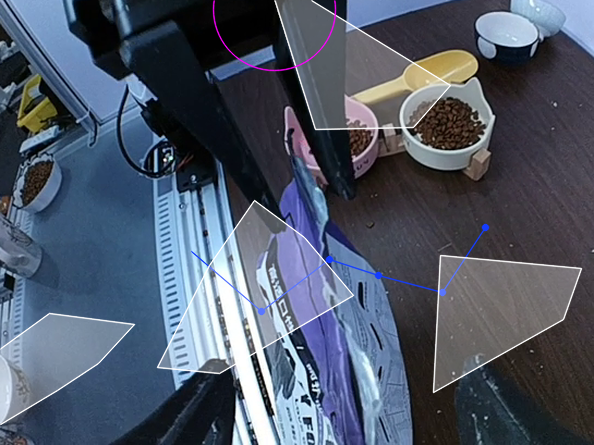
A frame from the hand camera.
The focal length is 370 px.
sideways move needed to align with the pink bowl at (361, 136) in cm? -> Right 2.8cm.
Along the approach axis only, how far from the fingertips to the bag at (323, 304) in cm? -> 5.3cm.
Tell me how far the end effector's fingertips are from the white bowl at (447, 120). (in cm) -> 44.3cm.
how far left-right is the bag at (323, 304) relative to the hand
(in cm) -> Left 0.8cm.
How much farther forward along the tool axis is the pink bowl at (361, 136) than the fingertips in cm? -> 42.4cm.
